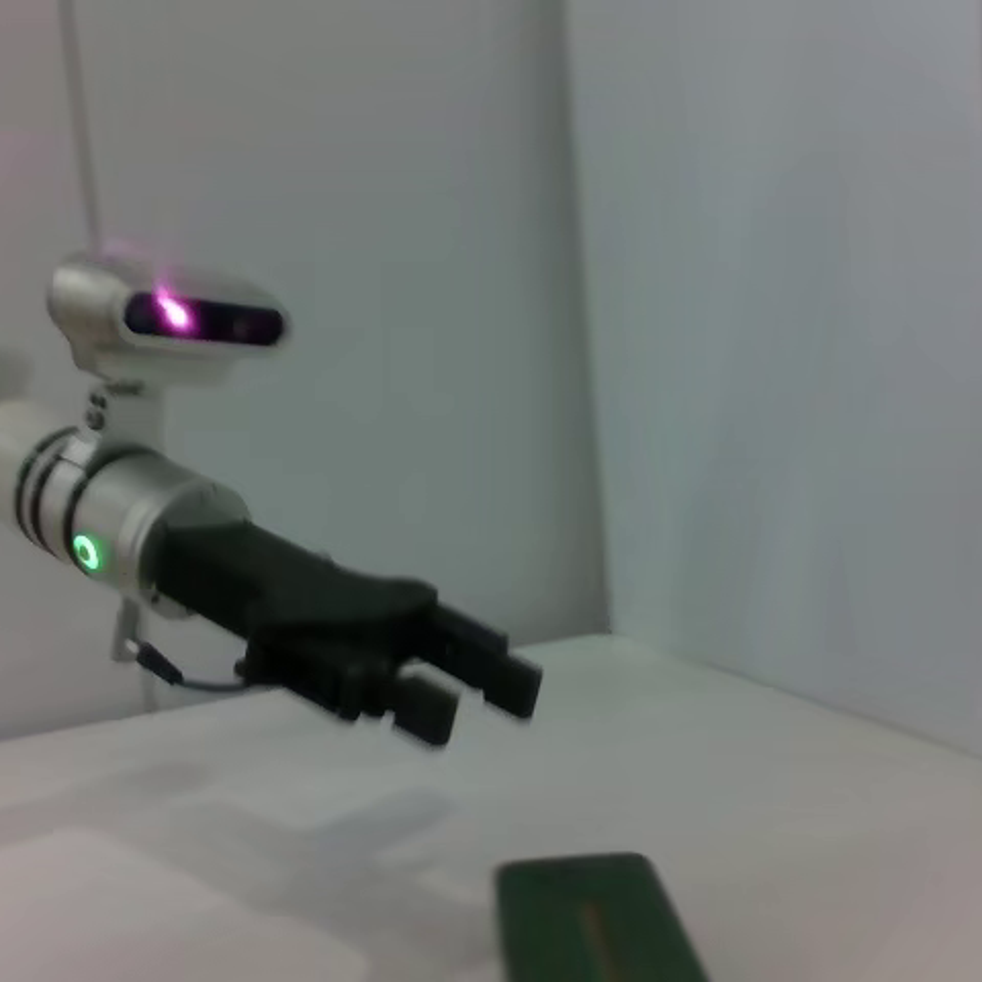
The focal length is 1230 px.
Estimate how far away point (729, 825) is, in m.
0.62
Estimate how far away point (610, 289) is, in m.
0.94
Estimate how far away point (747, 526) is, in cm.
84.4
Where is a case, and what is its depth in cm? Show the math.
Pixel: (600, 931)
Edges: (498, 917), (678, 917)
Size in pixels = 678 - 498 = 180 px
Real size ≈ 7.0 cm
Depth = focal length · real size / size in pixels = 1230 · 7.0 / 180 = 47.8 cm
